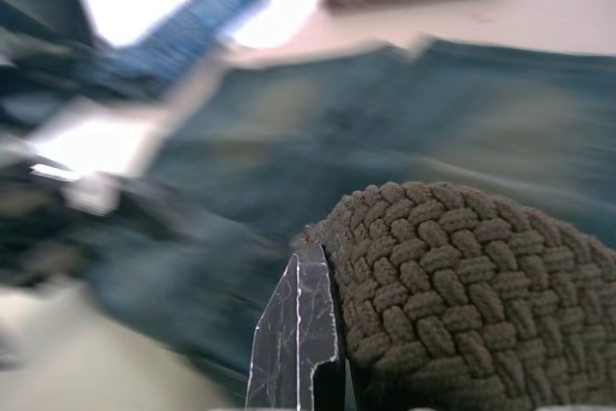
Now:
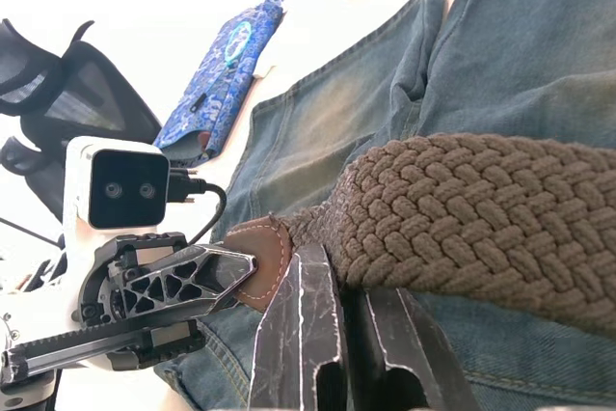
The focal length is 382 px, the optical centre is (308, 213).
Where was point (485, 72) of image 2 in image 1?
[407, 128]
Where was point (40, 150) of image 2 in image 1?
out of view
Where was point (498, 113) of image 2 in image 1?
[404, 160]
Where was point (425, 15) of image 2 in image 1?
[384, 65]
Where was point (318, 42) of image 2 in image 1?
[294, 45]
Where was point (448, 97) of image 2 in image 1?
[377, 136]
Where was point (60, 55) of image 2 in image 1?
out of view
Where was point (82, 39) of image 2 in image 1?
out of view
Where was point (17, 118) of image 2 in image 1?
out of view
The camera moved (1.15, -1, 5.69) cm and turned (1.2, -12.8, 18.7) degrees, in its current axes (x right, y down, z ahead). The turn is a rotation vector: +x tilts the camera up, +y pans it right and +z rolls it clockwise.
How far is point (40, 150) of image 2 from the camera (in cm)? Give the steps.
Same point in image 1: out of view, so can't triangulate
Depth by eye ≈ 111.9 cm
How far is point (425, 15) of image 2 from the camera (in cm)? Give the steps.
Same point in image 1: (384, 65)
Lens distortion: small
Without the rotation = (384, 65) rotated by (-1.2, 12.8, -18.7) degrees = (421, 34)
Parallax in y = 34 − 15 = 19 px
Pixels from centre = 34 − 213 = -179 px
Depth = (focal length × move down − pixels from centre × move ahead) / parallax = (382 × (-1) − (-179) × 5.69) / 19 = (-382 − (-1018.51)) / 19 = 636.51 / 19 = 33.5 cm
